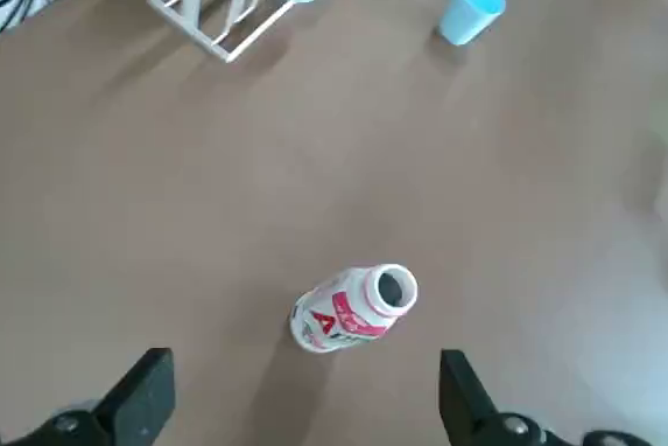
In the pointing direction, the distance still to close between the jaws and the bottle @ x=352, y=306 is 192 millimetres.
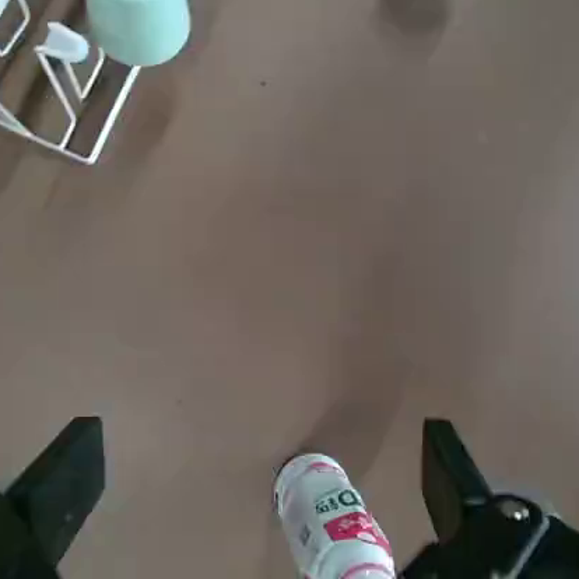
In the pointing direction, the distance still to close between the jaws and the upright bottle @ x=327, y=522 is 192 millimetres.
